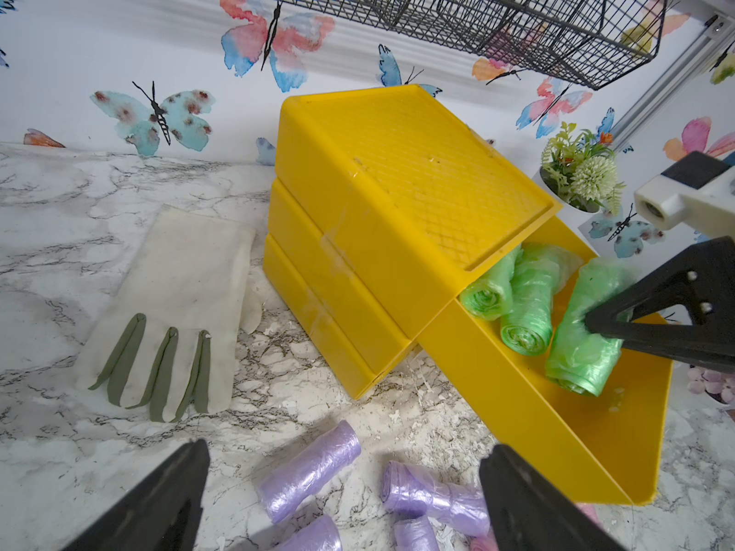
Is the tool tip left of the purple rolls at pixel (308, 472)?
no

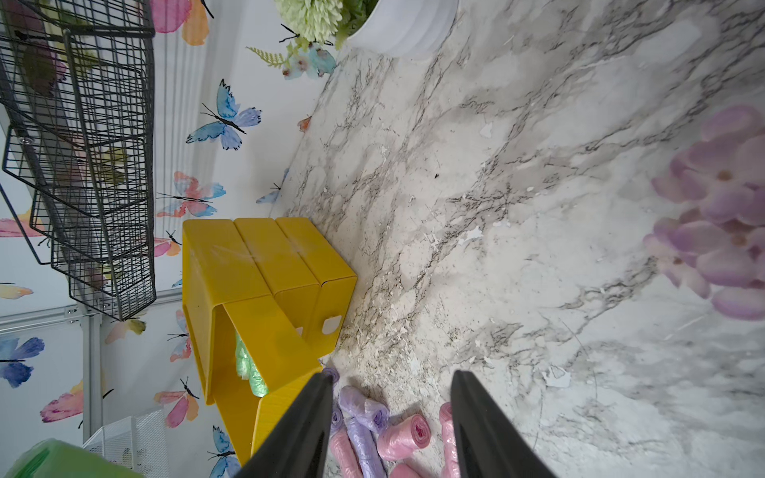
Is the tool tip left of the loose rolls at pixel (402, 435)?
yes

